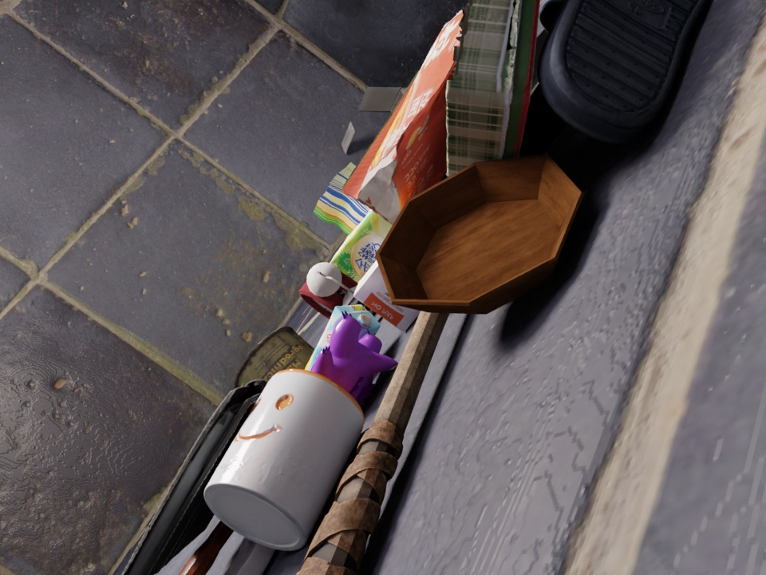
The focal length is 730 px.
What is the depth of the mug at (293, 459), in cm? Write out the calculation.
Edge pixels: (332, 381), (245, 538)
Actual size ≈ 13.2 cm
Size in the image = sqrt((332 - 245)^2 + (538 - 381)^2) = 179 px
Depth = focal length * actual size / size in the image = 730 * 13.2 / 179 = 53.8 cm
